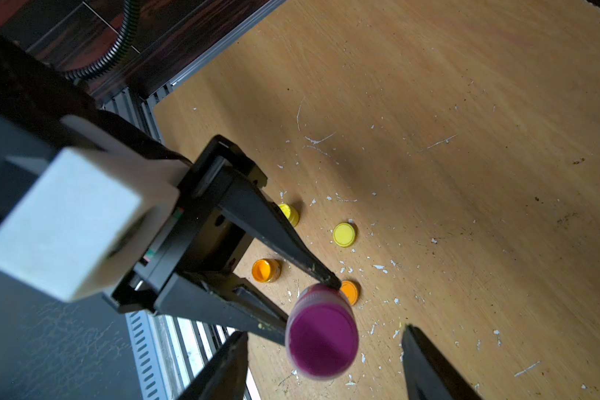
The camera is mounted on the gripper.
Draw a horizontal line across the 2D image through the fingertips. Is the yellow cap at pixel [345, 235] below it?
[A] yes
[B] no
B
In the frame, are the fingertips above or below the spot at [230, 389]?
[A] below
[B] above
B
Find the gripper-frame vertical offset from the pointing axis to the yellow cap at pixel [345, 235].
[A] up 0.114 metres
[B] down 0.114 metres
B
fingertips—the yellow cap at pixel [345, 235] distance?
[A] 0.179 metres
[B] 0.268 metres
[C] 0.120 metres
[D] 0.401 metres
B
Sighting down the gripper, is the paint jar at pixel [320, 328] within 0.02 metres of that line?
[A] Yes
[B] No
A
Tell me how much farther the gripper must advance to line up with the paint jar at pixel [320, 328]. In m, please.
0.013 metres
